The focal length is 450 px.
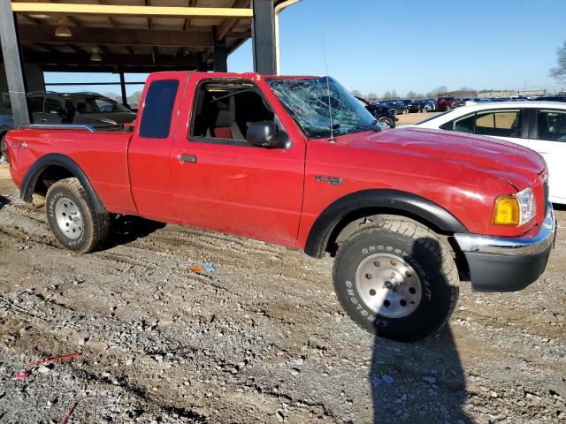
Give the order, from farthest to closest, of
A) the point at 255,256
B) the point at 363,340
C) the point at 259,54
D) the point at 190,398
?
the point at 259,54, the point at 255,256, the point at 363,340, the point at 190,398

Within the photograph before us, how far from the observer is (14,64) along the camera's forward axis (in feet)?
25.9

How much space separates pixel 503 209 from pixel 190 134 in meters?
2.62

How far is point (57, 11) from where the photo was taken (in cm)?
807

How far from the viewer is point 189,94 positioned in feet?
13.3

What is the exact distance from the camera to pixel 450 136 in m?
3.78

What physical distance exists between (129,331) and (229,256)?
1.75m

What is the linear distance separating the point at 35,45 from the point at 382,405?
16.6 m

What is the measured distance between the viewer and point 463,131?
6.37m

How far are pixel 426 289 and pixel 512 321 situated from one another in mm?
1037

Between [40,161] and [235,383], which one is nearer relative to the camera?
[235,383]

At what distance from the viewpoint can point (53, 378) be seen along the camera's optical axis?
2.77 meters

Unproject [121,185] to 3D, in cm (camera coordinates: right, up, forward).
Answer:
(-161, 27, 445)

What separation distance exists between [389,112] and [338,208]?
2158 centimetres

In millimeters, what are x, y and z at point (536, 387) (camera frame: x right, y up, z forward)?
(1520, -1053, 2670)

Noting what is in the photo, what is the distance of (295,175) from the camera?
3.41m

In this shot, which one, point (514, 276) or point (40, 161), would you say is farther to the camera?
point (40, 161)

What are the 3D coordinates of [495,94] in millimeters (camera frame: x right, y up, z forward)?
(37535, 20679, 78562)

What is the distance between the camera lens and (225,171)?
3736mm

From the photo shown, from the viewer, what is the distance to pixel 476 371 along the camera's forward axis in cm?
284

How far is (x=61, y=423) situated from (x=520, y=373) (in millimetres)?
2727

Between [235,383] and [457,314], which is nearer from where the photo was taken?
[235,383]

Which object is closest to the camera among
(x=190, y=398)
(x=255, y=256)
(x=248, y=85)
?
(x=190, y=398)
